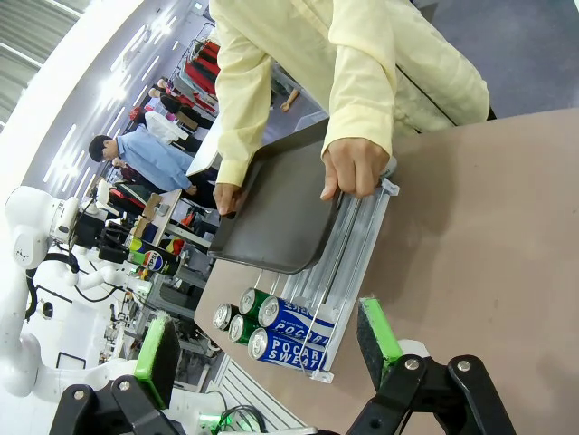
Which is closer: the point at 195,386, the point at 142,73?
the point at 195,386

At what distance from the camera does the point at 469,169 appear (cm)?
about 48.2 cm

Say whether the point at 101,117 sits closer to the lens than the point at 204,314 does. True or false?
false

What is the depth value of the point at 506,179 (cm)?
about 41.8 cm

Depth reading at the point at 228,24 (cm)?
about 61.6 cm

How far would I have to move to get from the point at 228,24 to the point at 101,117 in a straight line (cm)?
about 403.2 cm

